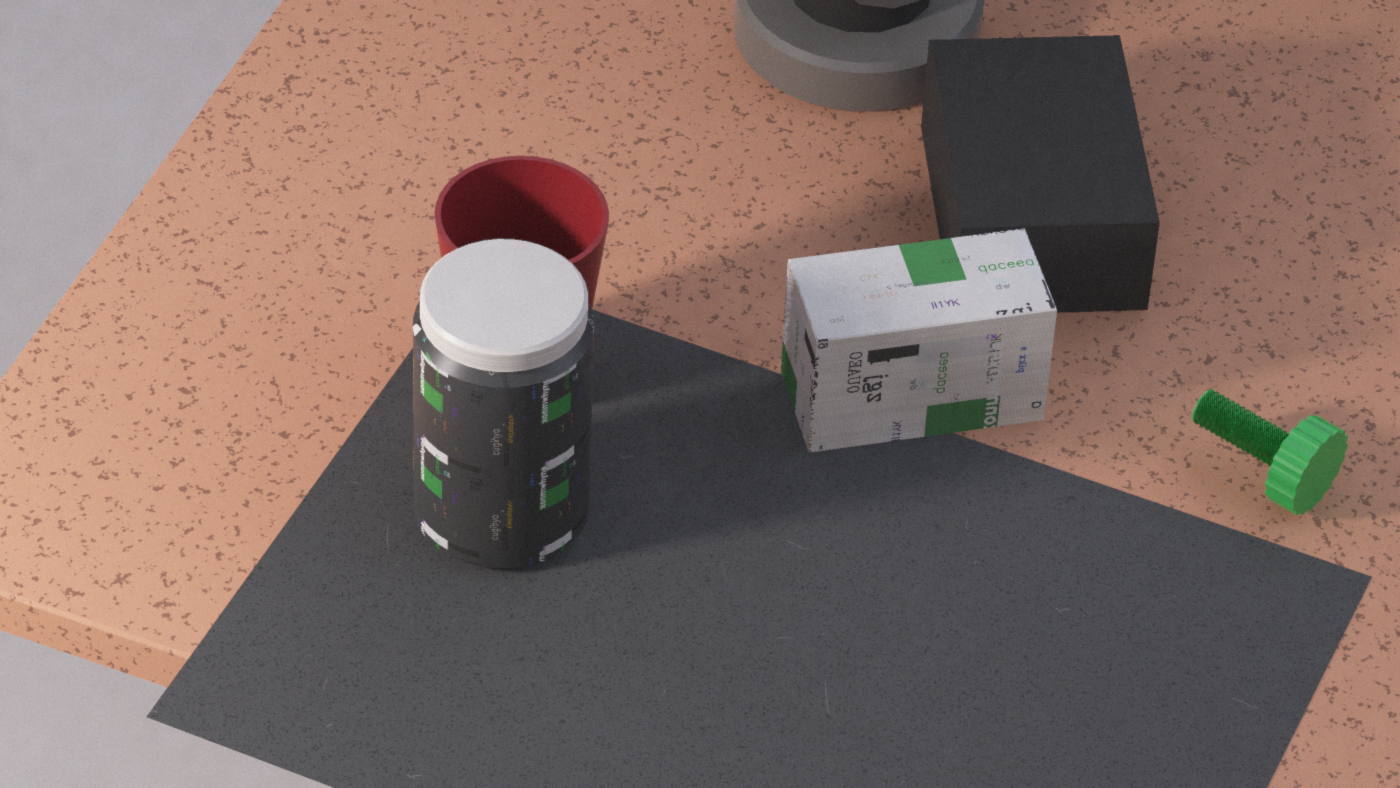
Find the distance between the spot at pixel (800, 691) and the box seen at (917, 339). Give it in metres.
That's roughly 0.19 m.
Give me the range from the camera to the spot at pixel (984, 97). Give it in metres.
Approximately 2.64 m.
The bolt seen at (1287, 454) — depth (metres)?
Depth: 2.49 m.
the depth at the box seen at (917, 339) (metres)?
Roughly 2.50 m.
